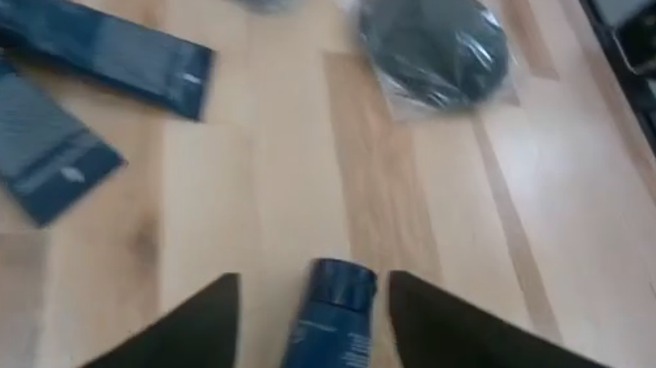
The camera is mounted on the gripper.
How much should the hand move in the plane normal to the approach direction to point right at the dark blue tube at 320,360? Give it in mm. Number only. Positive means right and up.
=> (6, -57)
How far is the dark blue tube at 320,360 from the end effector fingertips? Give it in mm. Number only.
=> 73
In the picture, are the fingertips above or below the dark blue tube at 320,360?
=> above
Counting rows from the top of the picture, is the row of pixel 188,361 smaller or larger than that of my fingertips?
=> larger
